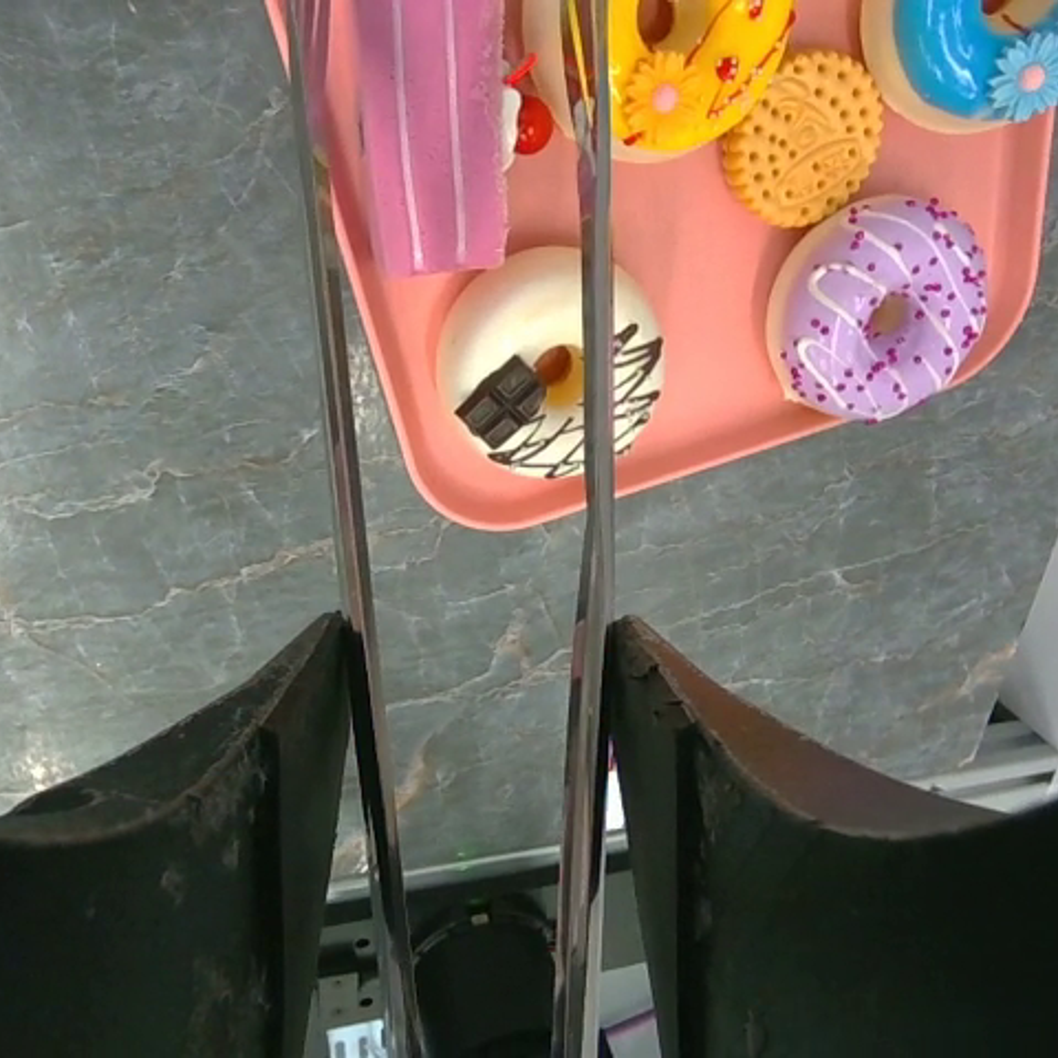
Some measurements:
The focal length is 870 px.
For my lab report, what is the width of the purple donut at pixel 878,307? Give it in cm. Approx. 7 centimetres.
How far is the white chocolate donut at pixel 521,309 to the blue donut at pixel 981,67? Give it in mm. Approx. 139 millimetres.
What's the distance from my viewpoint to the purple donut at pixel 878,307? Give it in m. Approx. 0.28 metres.
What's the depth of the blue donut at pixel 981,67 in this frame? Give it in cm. Approx. 23 centimetres.
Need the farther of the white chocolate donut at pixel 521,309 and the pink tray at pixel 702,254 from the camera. The pink tray.
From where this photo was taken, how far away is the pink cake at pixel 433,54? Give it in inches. Approx. 8 inches.
